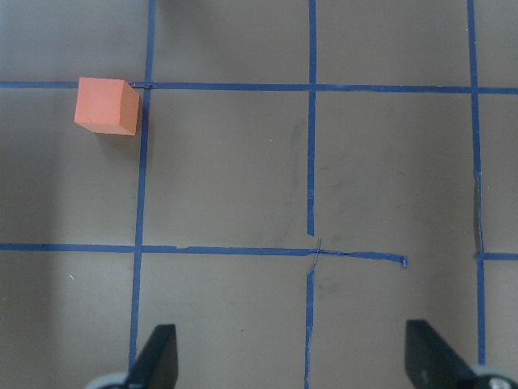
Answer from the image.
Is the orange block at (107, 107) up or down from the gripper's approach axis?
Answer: Up
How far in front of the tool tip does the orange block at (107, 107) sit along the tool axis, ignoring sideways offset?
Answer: 34.4 cm
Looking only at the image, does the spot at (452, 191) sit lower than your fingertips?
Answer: No
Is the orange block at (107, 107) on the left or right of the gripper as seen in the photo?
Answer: Left
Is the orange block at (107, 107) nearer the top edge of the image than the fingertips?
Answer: Yes
